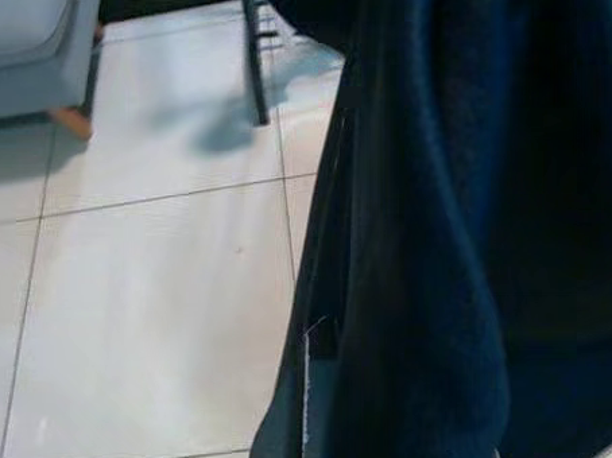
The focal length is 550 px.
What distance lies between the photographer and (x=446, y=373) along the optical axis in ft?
0.197

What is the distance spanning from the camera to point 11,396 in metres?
0.970

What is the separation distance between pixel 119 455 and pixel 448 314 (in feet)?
3.106

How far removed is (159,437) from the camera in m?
0.885

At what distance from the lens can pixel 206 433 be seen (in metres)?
0.876

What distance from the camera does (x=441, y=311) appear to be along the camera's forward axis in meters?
0.061

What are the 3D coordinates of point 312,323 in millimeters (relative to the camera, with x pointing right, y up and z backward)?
(1, -17, -98)

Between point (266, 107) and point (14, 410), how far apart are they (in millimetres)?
816

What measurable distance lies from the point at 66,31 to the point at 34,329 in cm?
59.7

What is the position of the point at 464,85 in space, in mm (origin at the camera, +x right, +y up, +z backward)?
(19, 17, -65)

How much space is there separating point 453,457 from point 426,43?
0.048m

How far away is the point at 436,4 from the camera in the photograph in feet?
0.213

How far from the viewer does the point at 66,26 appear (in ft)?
3.736

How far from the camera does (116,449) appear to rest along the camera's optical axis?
2.901 ft

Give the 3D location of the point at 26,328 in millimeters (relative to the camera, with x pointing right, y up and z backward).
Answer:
(-541, -192, -1059)

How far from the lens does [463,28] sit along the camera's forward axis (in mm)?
64

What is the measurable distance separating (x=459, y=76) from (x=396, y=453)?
45 millimetres
